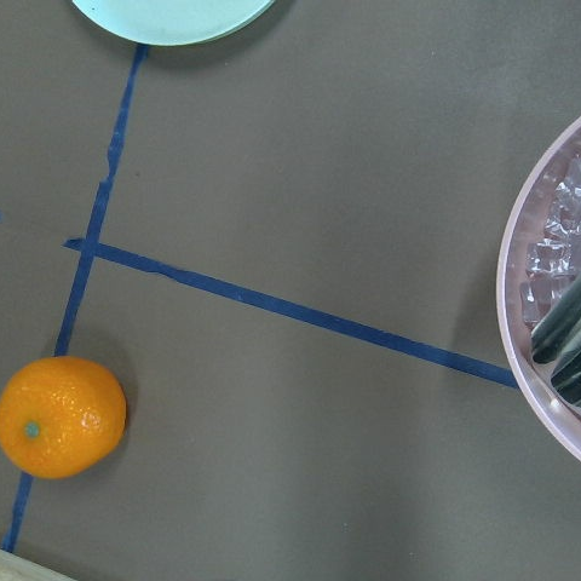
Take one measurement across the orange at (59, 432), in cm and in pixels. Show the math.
Real span ≈ 7.5 cm
Edge pixels: (59, 357), (59, 477)
Span in pixels = 477 - 357 = 120 px
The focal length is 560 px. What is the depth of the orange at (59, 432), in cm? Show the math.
Distance from the camera = focal length * real span / span in pixels = 560 * 7.5 / 120 = 35.0 cm
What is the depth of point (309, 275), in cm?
36.9
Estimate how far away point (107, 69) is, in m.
0.383
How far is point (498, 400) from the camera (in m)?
0.354
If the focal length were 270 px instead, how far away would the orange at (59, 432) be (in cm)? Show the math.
Distance from the camera = focal length * real span / span in pixels = 270 * 7.5 / 120 = 16.9 cm
